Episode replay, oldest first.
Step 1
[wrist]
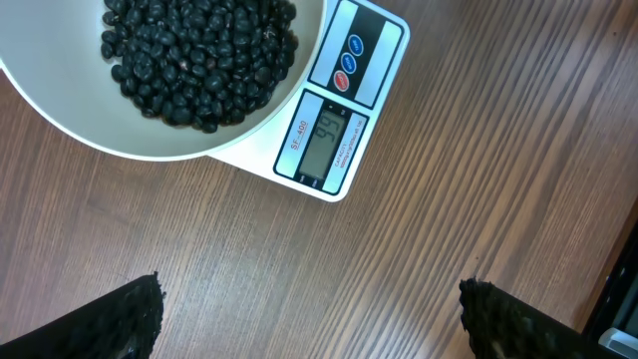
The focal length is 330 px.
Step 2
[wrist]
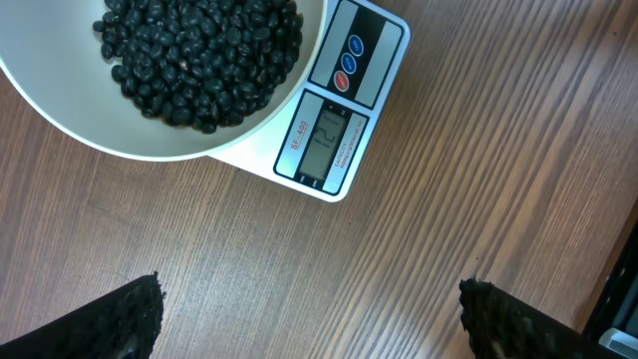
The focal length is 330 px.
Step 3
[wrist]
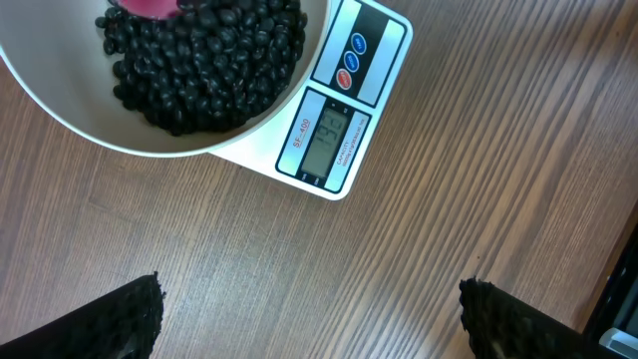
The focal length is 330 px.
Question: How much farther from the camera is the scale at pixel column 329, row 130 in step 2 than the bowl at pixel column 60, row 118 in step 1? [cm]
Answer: 9.1 cm

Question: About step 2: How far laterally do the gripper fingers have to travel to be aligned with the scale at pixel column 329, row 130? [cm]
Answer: Right by 0.8 cm

